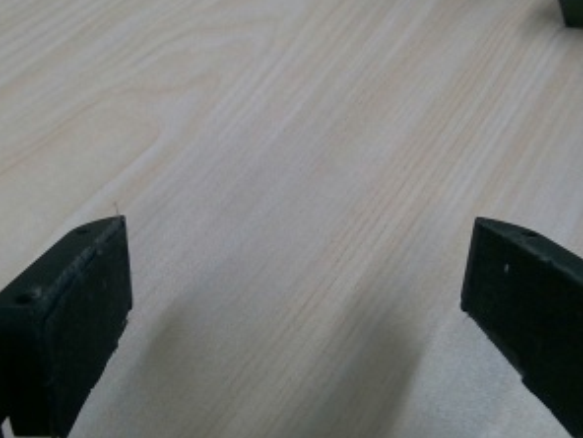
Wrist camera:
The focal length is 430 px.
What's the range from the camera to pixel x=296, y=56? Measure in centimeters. 16 centimeters
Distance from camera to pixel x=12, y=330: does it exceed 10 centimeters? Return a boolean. false
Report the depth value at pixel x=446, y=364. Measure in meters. 0.12 meters
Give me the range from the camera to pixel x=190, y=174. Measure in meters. 0.14 meters
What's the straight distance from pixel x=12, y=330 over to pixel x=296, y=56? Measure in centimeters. 14 centimeters
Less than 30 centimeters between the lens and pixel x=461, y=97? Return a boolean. true
